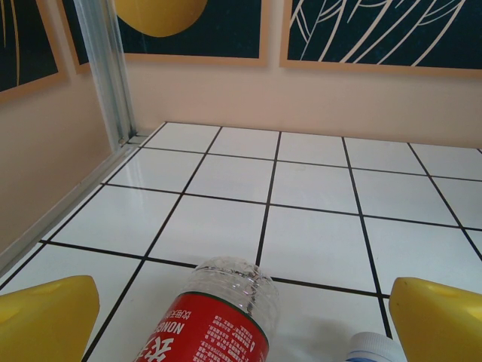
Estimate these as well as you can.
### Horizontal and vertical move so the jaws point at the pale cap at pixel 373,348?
7.2 centimeters right; 8.2 centimeters down

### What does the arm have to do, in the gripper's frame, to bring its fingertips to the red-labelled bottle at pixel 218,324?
1.2 centimeters left; 5.6 centimeters down; 3.2 centimeters forward

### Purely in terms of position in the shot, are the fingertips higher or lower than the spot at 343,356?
higher

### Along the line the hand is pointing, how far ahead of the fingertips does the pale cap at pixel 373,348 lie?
3.6 centimeters

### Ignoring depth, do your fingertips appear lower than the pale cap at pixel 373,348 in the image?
no

